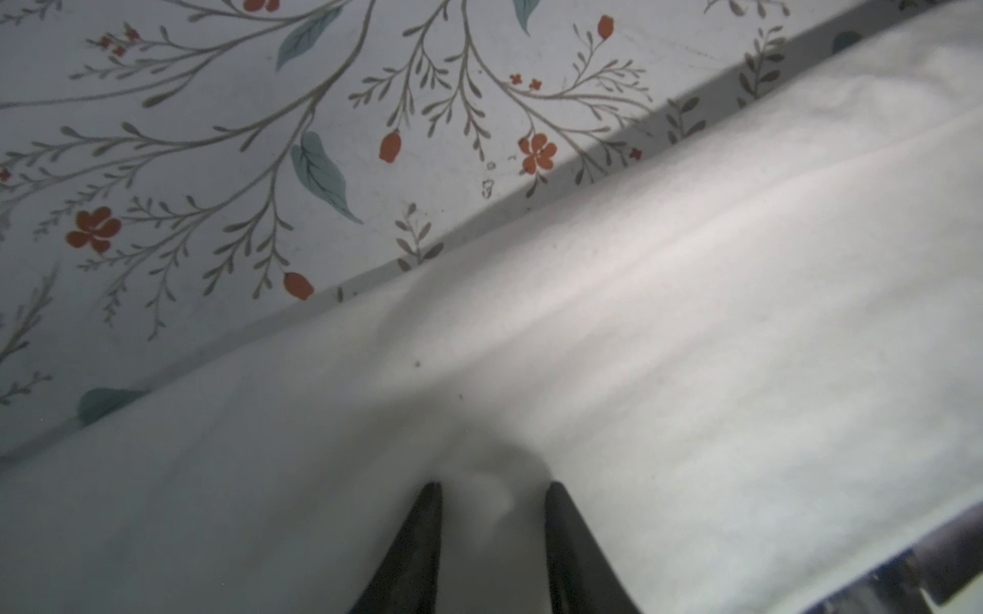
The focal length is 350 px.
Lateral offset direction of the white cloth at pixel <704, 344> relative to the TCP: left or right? Right, judging by the image.
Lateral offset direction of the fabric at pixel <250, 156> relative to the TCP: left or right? Left, judging by the image.
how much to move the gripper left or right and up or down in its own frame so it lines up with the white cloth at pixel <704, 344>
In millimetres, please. The gripper should go 62 millimetres right and 35 millimetres up.
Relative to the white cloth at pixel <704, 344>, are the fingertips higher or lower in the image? In the image, the fingertips appear lower than the white cloth at pixel <704, 344>.
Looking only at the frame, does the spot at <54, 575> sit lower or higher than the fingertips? In the frame, the spot at <54, 575> appears lower than the fingertips.
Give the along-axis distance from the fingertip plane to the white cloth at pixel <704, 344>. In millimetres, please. Close to 22 millimetres.
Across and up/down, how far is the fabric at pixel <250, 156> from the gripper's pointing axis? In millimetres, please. The sideways and vertical offset from the gripper's axis to the fabric at pixel <250, 156> is 76 millimetres left and 79 millimetres up.
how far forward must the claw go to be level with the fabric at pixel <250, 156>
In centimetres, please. Close to 6 centimetres.
